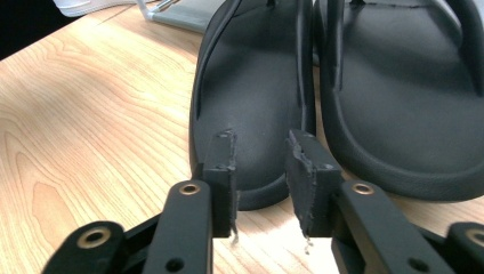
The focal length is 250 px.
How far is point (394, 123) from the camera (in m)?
0.137
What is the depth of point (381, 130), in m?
0.134
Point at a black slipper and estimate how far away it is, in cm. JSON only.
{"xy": [252, 98], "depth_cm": 18.9}
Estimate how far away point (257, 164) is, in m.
0.154
